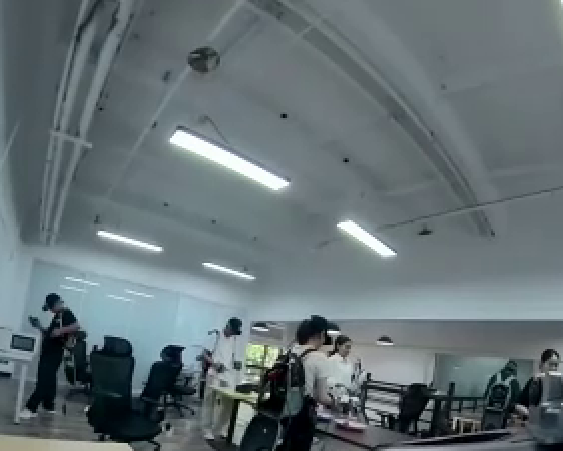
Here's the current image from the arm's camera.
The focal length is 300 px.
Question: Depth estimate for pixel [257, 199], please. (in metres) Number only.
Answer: 4.78

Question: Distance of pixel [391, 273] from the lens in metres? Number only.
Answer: 5.15

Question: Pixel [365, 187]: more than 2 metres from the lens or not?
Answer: yes

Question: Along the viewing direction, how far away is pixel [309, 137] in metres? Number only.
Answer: 3.53

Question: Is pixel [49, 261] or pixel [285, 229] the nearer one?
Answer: pixel [49, 261]

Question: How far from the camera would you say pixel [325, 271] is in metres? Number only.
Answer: 5.51

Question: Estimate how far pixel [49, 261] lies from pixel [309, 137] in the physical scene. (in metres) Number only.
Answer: 3.95

